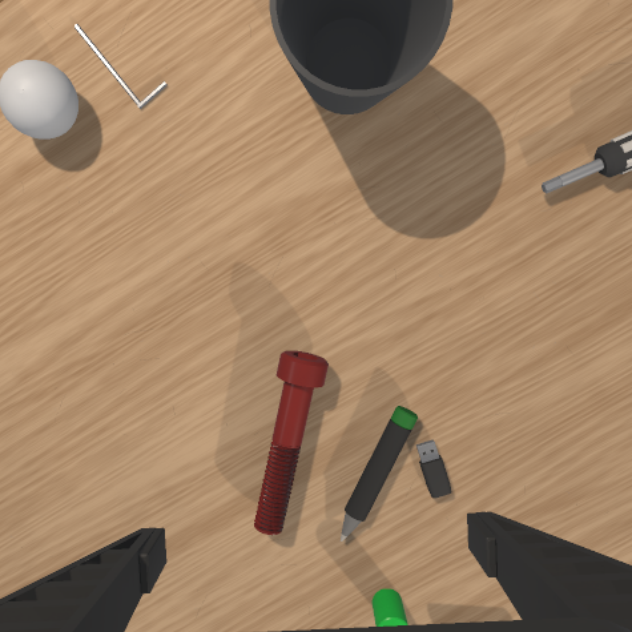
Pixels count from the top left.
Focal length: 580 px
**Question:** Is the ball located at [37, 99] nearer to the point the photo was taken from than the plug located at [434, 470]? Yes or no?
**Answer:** yes

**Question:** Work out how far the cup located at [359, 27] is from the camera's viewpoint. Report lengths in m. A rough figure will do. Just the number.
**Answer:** 0.35

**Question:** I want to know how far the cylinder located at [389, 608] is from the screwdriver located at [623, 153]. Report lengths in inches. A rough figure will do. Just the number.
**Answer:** 12

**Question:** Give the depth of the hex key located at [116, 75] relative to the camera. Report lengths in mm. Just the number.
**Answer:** 356

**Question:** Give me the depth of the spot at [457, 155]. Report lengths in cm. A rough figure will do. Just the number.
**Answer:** 37

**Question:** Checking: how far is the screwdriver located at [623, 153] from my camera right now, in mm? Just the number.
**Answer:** 347

